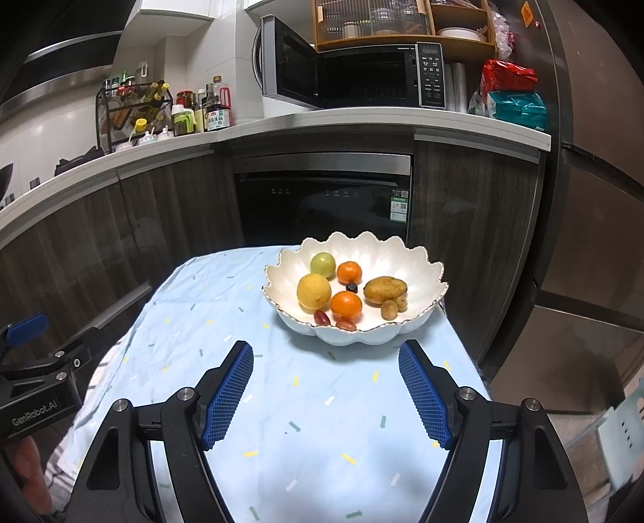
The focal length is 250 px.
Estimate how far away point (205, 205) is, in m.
0.750
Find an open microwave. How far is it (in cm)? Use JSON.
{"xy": [354, 77], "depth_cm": 63.8}
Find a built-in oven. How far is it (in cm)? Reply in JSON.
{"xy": [322, 209], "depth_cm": 69.9}
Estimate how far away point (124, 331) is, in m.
0.540
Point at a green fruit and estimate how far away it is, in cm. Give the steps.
Position in the image: (323, 264)
Opposite edges: (311, 259), (335, 270)
Size in the image = √((335 - 311)² + (270 - 259)²) = 26 px
True size ≈ 4.9 cm
Depth = focal length · true size / size in the image = 250 · 4.9 / 26 = 47.1 cm
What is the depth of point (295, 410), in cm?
24.8
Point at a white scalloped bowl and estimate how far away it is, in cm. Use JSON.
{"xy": [419, 278], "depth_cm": 40.6}
